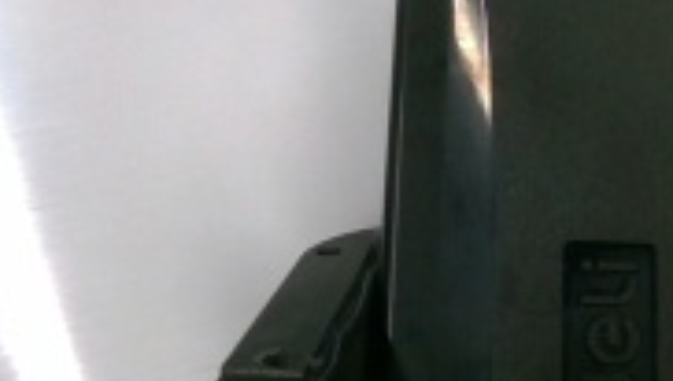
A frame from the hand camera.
Estimate how far from the lens the black eraser at (x=608, y=249) is. Use cm. Return JSON.
Answer:
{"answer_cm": 7.2}
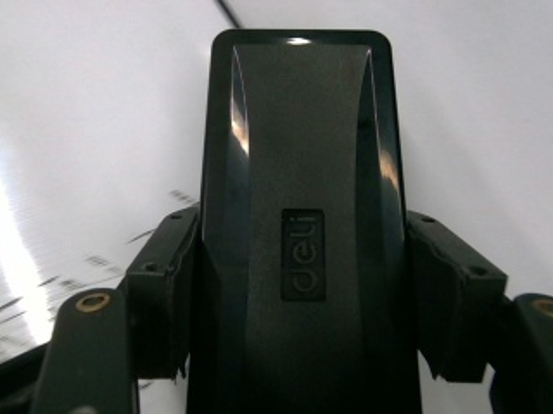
Estimate how far from the lens the eraser at (x=299, y=173) is. Use cm. Return JSON.
Answer:
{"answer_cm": 7.9}
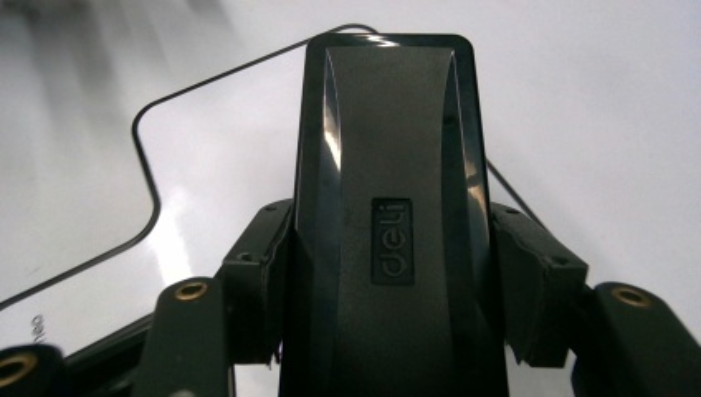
Estimate how far from the lens point (x=668, y=225) is. Use cm. Return JSON.
Answer:
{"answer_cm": 17.3}
